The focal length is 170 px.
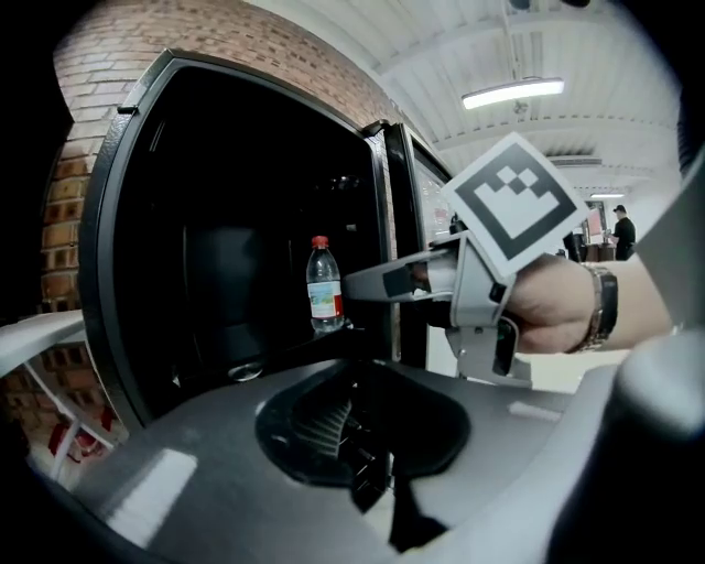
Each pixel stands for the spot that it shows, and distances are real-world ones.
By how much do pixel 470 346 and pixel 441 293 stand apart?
4.7 cm

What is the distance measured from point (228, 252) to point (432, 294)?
0.449 m

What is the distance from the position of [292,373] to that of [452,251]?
0.375 ft

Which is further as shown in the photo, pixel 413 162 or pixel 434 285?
pixel 413 162

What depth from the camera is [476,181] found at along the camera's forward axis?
0.243ft

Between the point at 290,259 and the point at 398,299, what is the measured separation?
1.378 feet

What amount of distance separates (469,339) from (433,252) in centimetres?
6.8

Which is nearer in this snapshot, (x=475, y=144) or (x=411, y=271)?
(x=411, y=271)

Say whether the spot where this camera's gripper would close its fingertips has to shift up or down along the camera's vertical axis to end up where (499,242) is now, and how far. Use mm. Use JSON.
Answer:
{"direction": "up", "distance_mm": 73}

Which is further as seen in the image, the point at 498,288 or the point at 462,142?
the point at 462,142

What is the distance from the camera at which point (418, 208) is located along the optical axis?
0.773 feet

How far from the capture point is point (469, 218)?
0.254 feet

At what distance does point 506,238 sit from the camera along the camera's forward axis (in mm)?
67

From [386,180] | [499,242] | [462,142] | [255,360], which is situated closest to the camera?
[499,242]

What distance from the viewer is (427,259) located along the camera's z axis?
4.22 inches

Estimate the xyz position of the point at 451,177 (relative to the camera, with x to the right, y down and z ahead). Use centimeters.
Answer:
(26.2, -28.5, 38.1)

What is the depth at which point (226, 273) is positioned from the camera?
349 mm

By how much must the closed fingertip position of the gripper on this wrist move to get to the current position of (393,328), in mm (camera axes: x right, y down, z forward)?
(57, 29, 167)

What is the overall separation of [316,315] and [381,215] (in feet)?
0.678

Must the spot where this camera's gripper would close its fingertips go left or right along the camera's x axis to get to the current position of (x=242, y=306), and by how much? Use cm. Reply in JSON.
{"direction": "left", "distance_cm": 29.8}

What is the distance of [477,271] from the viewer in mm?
79

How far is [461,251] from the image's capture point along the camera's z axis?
0.279ft

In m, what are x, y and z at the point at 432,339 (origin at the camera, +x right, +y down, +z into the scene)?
(0.127, 0.098, 0.255)

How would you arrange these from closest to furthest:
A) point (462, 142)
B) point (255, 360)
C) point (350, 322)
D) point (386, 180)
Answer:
point (255, 360) < point (386, 180) < point (350, 322) < point (462, 142)

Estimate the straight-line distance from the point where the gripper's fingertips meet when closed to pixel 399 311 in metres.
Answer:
0.175

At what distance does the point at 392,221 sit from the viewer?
27.4 cm

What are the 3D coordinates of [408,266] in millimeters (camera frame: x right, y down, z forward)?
(37, -10, 114)
